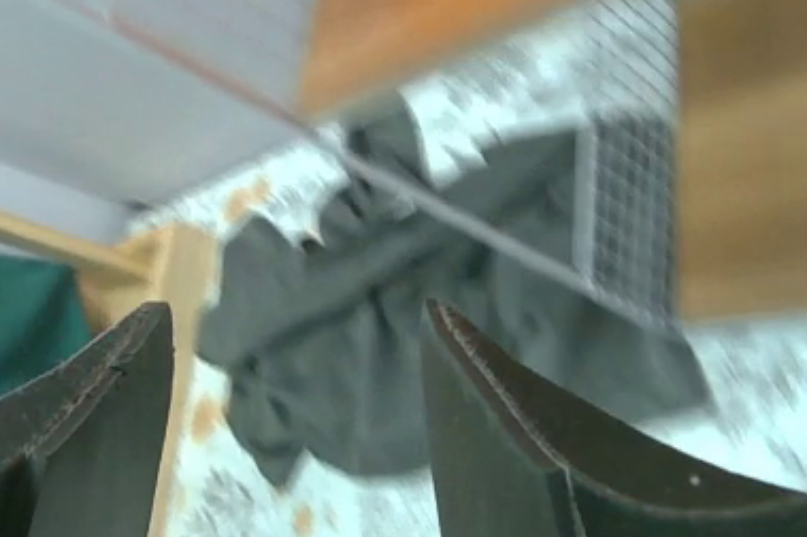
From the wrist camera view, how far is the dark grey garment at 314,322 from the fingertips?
0.436 metres
